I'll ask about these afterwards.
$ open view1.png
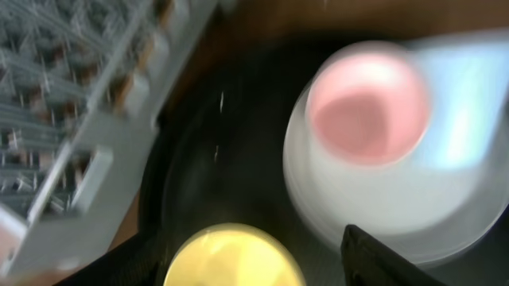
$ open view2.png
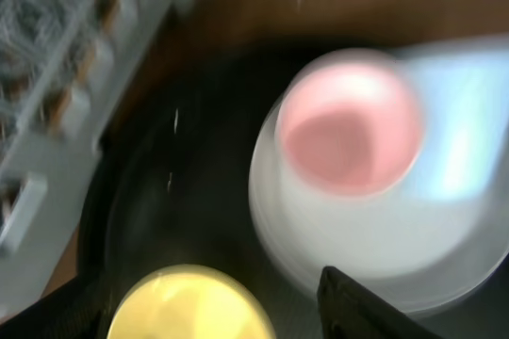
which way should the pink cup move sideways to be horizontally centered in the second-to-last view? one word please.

left

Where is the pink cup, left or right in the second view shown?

right

